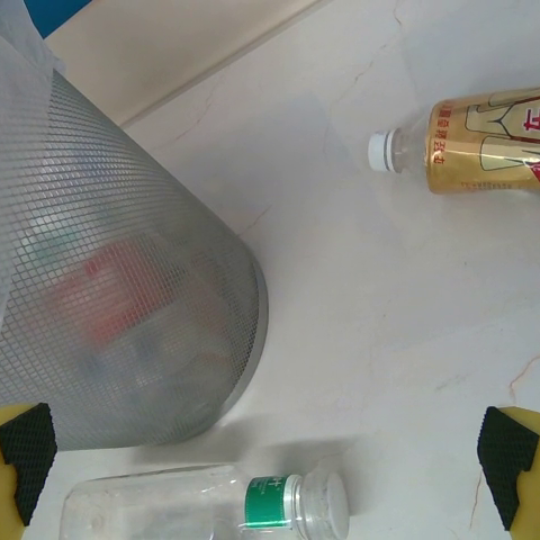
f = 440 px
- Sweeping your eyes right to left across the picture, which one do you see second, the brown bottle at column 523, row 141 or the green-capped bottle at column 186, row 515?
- the green-capped bottle
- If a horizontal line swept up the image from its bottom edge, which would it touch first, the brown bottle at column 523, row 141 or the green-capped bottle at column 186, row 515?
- the green-capped bottle
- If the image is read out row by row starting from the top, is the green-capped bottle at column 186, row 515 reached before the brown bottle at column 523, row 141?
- no
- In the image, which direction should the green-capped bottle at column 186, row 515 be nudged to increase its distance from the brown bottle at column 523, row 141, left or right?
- left
